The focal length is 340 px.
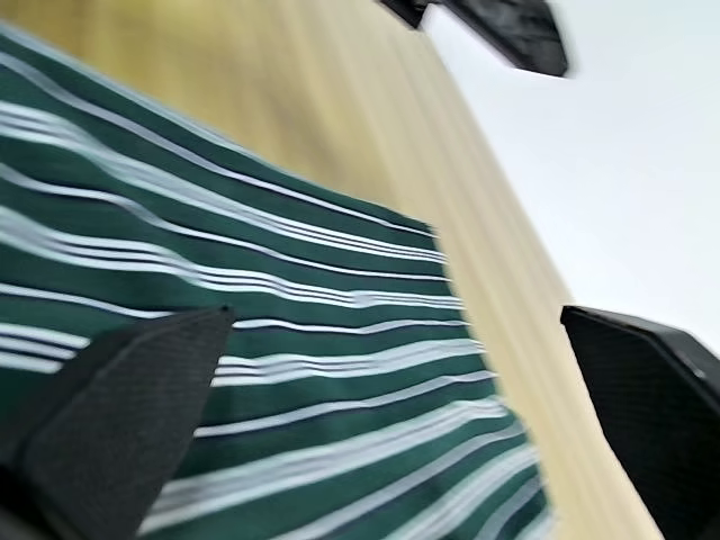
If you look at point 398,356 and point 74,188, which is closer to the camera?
point 74,188

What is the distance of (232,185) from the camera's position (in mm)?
185

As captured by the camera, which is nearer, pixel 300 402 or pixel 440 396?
pixel 300 402

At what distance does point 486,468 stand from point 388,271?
151 mm

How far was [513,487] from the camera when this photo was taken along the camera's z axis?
0.242 meters

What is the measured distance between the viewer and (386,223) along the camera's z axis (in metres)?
0.297

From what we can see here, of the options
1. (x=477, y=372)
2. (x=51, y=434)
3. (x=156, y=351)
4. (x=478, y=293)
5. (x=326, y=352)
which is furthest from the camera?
(x=478, y=293)

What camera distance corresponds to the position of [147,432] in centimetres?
6.6

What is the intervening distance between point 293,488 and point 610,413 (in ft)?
0.366

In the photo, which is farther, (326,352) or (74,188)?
(326,352)

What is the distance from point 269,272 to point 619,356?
5.89 inches

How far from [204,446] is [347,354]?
0.086m

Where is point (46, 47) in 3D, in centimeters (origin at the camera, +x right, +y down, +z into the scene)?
(-13.7, -10.2, 13.9)

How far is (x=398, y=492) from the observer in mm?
168

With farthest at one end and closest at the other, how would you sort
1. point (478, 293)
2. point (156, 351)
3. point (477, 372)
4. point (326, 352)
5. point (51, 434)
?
point (478, 293), point (477, 372), point (326, 352), point (156, 351), point (51, 434)

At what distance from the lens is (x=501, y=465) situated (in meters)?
0.243

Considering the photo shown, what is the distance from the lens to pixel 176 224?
15.1cm

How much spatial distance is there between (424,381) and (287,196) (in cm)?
14.9

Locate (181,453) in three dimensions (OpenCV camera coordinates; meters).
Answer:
(-0.042, 0.037, 0.076)

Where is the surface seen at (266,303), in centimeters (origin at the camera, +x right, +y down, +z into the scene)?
(-5.1, 0.6, 16.6)

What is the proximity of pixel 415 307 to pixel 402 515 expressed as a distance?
5.51 inches

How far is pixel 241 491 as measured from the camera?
119mm

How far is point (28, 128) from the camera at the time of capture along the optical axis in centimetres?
12.1
